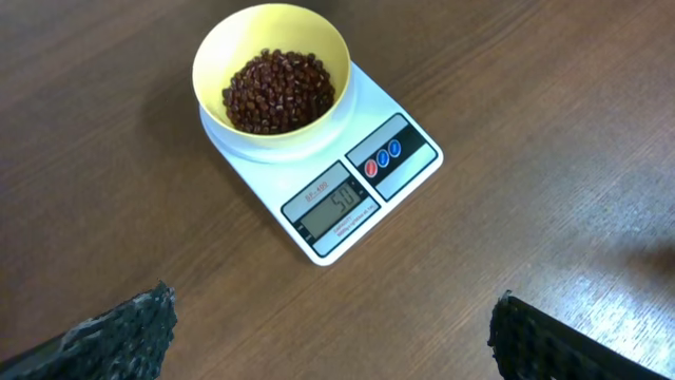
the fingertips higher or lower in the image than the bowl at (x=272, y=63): Lower.
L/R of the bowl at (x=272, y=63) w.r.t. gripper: Left.
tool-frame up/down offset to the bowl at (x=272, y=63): 1.6 in up.
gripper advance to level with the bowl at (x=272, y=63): 9.9 in.
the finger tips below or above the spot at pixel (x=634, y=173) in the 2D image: Below.
